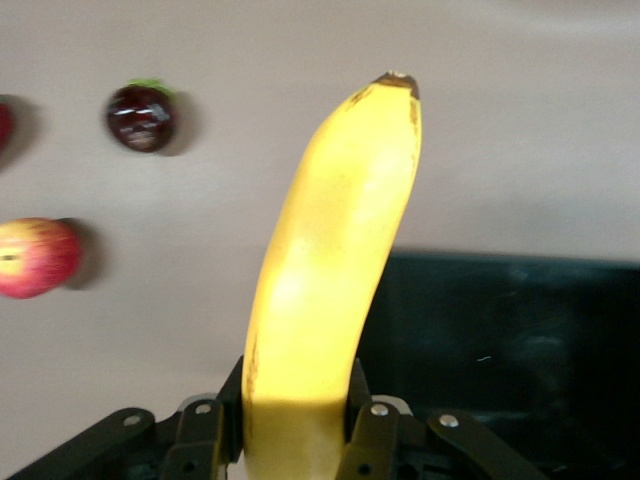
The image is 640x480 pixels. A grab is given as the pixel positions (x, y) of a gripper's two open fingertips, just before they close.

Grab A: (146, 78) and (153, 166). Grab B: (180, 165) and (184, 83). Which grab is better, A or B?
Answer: A

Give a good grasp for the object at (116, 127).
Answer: [[135, 162], [162, 78]]

